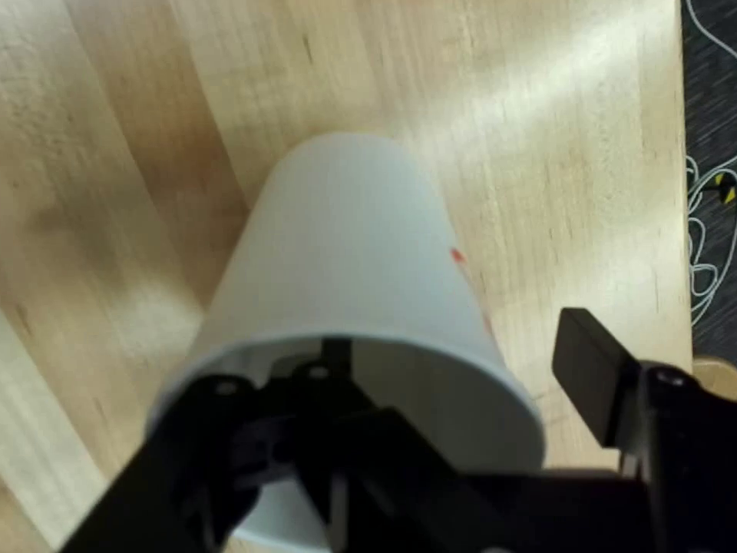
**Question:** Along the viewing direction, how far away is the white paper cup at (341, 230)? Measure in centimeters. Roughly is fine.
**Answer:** approx. 13 centimeters

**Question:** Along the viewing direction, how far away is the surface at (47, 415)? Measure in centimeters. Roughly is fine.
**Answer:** approx. 18 centimeters

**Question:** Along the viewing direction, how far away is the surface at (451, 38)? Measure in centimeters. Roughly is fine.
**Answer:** approx. 19 centimeters

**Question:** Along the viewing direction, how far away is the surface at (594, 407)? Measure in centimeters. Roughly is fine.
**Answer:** approx. 14 centimeters

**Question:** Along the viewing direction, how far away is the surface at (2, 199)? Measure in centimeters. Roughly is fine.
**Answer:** approx. 16 centimeters

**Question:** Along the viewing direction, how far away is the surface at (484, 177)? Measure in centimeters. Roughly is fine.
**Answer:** approx. 21 centimeters

